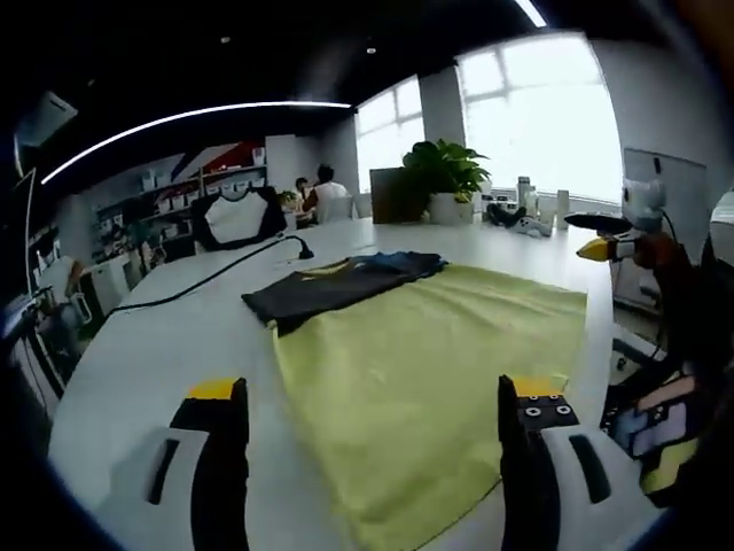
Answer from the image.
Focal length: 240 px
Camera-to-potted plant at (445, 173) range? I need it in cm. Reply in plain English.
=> It's 87.1 cm away.
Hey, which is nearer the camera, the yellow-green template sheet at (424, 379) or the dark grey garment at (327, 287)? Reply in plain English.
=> The yellow-green template sheet is nearer the lens.
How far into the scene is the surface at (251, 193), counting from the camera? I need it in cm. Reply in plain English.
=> The surface at (251, 193) sits about 105.3 cm away.
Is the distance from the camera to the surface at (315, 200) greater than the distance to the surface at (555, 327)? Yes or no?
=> yes
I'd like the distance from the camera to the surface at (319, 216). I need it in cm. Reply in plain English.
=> 284.1 cm from the camera.
